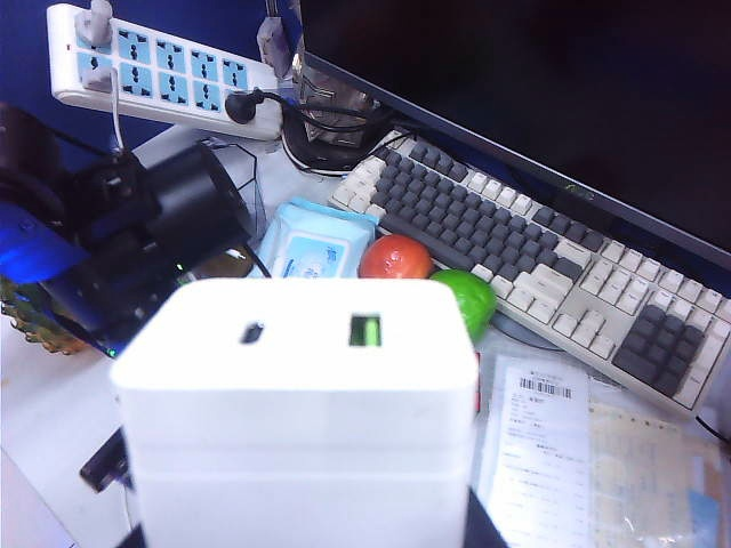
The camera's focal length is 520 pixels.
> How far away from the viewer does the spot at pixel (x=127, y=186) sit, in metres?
Somewhere near 0.26 m.
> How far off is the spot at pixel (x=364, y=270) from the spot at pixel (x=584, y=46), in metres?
Just about 0.29 m.
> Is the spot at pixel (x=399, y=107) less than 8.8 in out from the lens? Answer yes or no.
No.
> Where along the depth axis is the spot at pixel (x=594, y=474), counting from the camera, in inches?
I'd say 18 in.
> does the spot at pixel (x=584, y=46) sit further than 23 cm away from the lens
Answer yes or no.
Yes.
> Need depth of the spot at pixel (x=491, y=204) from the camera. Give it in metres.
Close to 0.60 m.
